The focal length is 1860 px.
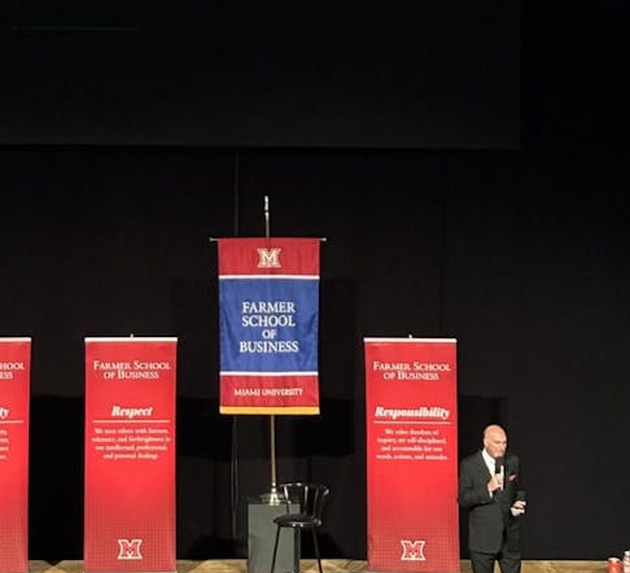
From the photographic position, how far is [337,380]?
1381cm

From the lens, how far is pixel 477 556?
10943mm

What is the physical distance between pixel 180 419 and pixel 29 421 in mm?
1228

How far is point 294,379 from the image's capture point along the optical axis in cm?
1264

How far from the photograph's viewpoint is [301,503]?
1302 cm

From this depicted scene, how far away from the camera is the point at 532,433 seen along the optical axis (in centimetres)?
1374

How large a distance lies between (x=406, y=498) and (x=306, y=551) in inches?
51.2

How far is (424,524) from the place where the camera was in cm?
1277

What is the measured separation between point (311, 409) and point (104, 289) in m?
1.97

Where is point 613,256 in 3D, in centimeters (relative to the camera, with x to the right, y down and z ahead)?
(221, -23, 1379)

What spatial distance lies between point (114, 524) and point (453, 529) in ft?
7.58

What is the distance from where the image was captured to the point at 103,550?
41.6 feet

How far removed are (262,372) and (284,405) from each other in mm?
267

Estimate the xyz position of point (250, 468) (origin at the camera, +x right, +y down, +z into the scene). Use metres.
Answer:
(-0.47, 1.34, 13.70)

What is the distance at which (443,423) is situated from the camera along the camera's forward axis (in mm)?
12752

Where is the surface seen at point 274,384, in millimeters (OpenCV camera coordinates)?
(-277, 665, 12643)

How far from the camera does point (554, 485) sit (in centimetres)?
1374

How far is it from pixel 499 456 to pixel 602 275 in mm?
3151
